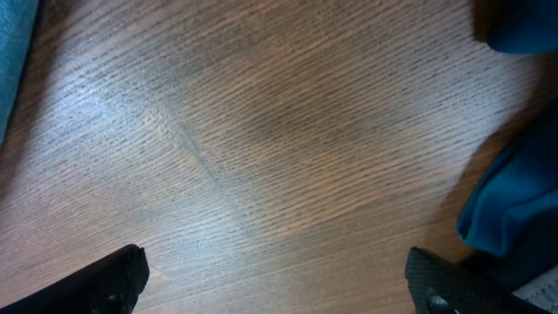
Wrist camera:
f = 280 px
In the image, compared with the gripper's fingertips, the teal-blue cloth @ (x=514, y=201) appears higher.
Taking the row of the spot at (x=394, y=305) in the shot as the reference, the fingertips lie above it.
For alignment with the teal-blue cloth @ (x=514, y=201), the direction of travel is right.
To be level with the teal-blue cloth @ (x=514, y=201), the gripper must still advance 0.044 m.
